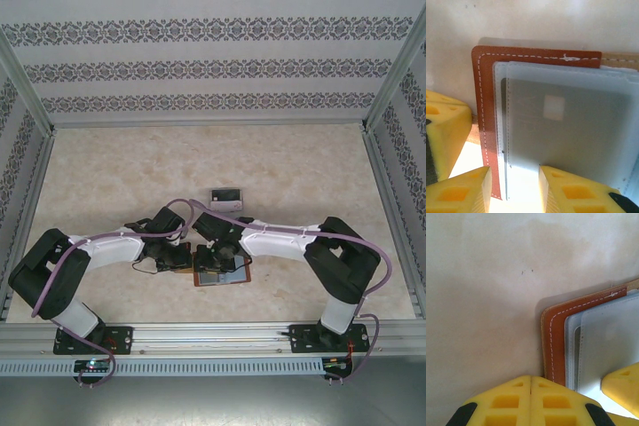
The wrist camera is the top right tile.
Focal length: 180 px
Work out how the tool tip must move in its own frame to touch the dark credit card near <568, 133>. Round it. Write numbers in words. Right by two centimetres, up by three centimetres, back by zero centimetres.
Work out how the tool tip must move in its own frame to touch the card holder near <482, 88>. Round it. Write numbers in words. Left by two centimetres, up by four centimetres, forward by two centimetres.
